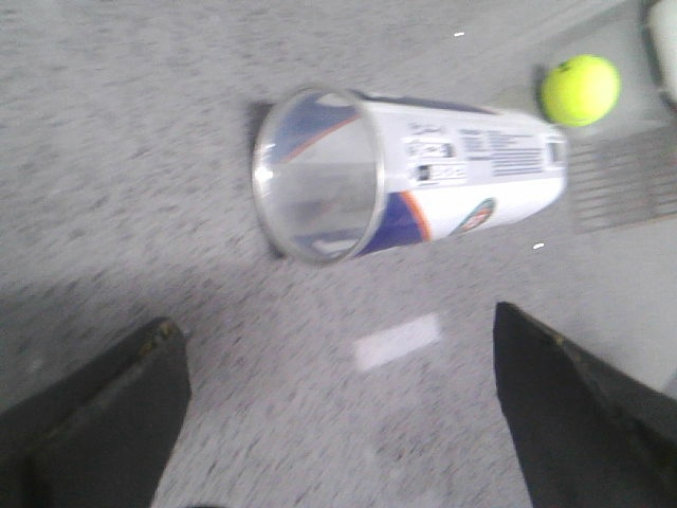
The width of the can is 6.5 centimetres.
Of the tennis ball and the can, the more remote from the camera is the tennis ball.
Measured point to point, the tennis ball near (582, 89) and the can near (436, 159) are 33.8 centimetres apart.
